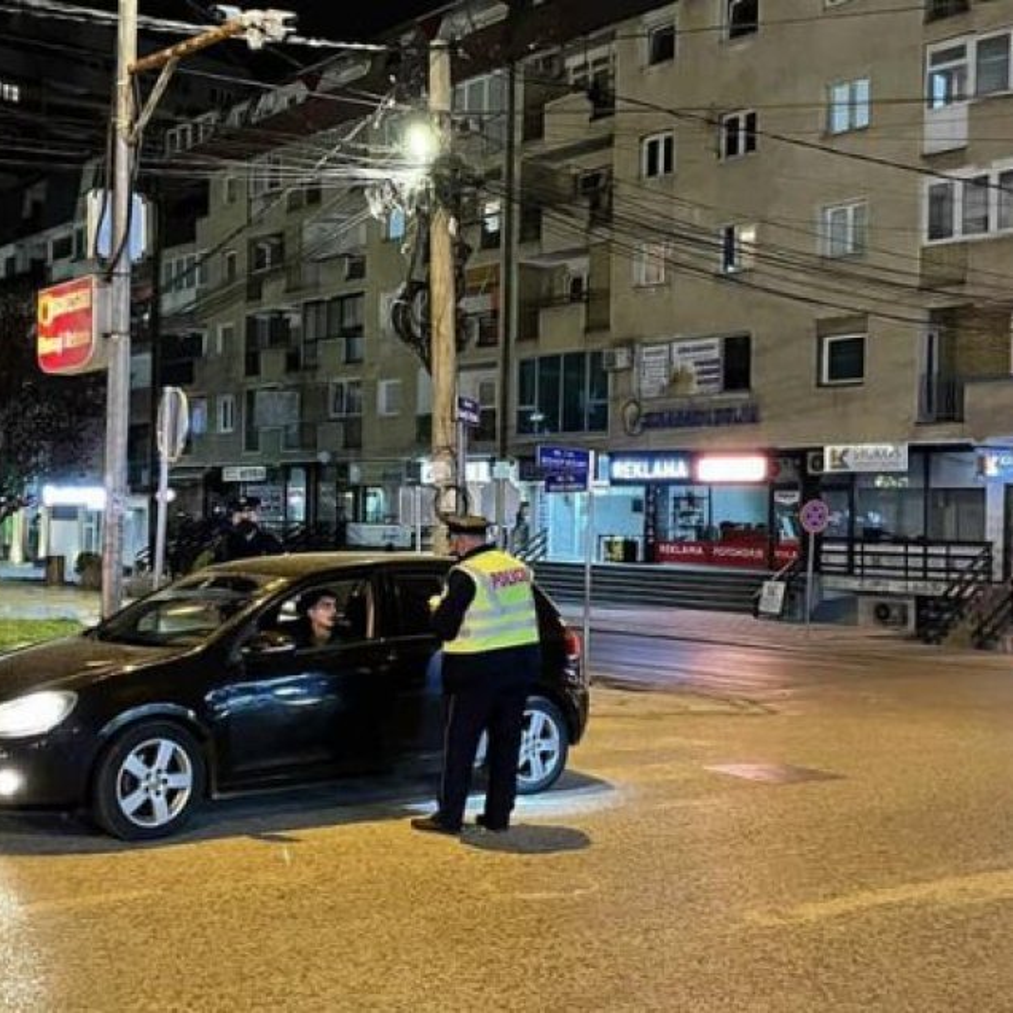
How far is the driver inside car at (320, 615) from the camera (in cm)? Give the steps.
Endpoints: (318, 590), (317, 646)
True span ≈ 32.8 cm
Span in the image = sqrt((318 - 317)^2 + (646 - 590)^2) = 56 px
Focal length ≈ 1390 px
Depth = focal length * true span / span in the image = 1390 * 32.8 / 56 = 814.1 cm
